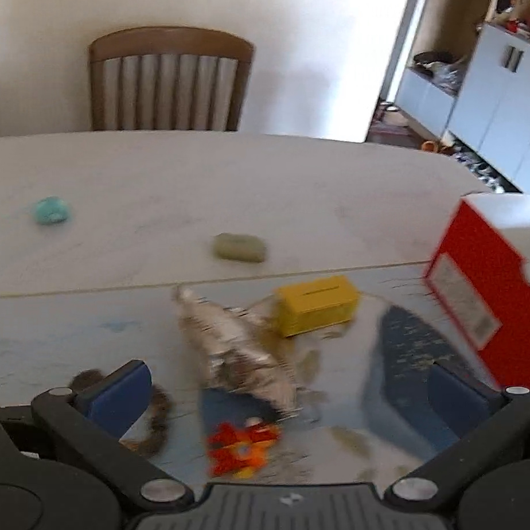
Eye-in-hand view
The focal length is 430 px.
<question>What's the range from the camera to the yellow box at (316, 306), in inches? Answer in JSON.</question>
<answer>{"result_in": 13.5}</answer>
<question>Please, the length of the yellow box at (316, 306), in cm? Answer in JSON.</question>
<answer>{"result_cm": 8.0}</answer>
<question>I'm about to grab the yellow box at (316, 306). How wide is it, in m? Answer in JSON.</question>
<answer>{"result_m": 0.042}</answer>
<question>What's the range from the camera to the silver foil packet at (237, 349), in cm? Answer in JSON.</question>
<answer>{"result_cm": 27.9}</answer>
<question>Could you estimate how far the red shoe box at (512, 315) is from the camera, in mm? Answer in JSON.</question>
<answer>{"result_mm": 339}</answer>
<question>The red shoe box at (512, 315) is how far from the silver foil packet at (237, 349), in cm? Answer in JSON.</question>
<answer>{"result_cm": 23.7}</answer>
